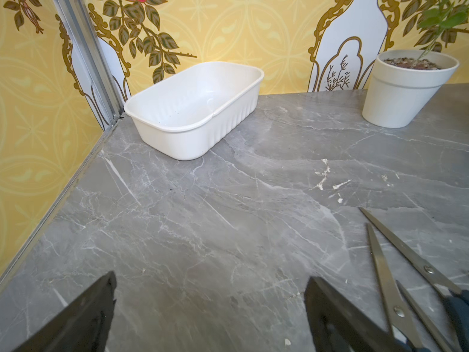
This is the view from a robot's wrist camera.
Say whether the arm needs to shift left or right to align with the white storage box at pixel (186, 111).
Left.
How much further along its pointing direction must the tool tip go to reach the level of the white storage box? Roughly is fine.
37 cm.
